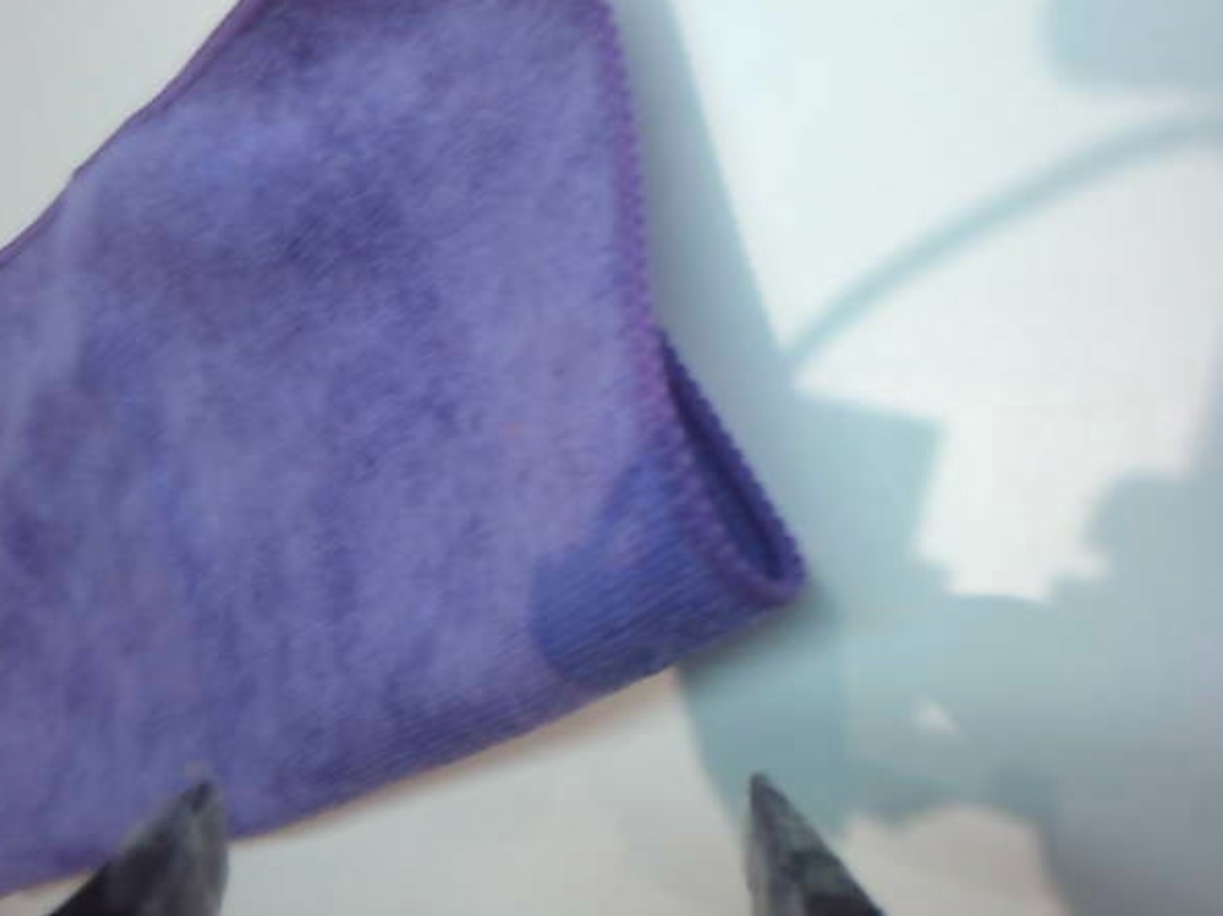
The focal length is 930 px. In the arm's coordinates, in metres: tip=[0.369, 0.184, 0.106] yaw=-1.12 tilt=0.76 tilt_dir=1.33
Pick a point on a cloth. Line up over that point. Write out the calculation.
Cloth: at (324, 464)
Going straight down, the gripper lands at: (729, 648)
Offset right in the image: about -0.092 m
Offset up in the image: about 0.018 m
Image right, in the arm's axes = (cos(yaw), sin(yaw)) = (cos(-1.12), sin(-1.12)) = (0.436, -0.900)
Image up, in the arm's axes = (-sin(yaw), cos(yaw)) = (0.900, 0.436)
Move = offset right * image right + offset up * image up = -0.092 * (0.436, -0.900) + 0.018 * (0.900, 0.436) = (-0.024, 0.091) m
Target = tip + move = (0.369, 0.184) + (-0.024, 0.091) = (0.345, 0.275) m
Distance to move = sqrt((-0.024)^2 + 0.091^2) = 0.094 m
Lined up already (within 0.02 m)? 0.094 >= 0.02, so no
